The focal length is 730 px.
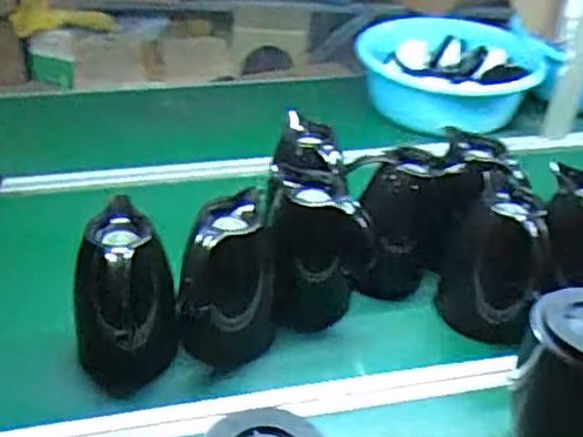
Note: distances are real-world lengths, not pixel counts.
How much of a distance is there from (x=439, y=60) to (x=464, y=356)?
604 mm

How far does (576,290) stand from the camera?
78.5cm

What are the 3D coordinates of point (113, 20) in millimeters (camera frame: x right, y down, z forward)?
(-465, -518, 1894)

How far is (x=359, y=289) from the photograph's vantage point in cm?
106.6

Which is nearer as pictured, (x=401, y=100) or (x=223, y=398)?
(x=223, y=398)

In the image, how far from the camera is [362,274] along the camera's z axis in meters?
1.048

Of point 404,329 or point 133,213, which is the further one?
point 404,329

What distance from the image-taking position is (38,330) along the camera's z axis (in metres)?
0.935

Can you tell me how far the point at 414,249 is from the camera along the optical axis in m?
1.040

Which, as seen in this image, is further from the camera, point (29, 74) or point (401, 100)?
point (29, 74)

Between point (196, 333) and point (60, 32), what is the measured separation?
4.659ft

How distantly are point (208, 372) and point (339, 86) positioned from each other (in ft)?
2.680

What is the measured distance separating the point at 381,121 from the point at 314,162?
22.15 inches

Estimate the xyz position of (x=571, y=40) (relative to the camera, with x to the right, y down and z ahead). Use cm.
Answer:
(47.2, -30.0, 126.0)

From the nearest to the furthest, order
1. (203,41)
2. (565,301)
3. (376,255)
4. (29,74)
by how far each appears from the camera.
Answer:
(565,301), (376,255), (203,41), (29,74)

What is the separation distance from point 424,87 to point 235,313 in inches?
23.87

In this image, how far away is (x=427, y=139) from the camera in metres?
1.430

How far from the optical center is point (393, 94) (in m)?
1.413

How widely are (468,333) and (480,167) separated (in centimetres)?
23.3

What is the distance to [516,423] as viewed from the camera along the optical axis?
0.854 meters

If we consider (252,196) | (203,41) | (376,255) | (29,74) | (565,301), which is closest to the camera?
(565,301)

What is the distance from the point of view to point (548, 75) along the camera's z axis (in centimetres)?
125.6

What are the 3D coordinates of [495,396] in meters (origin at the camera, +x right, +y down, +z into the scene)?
(0.246, 0.215, 0.899)
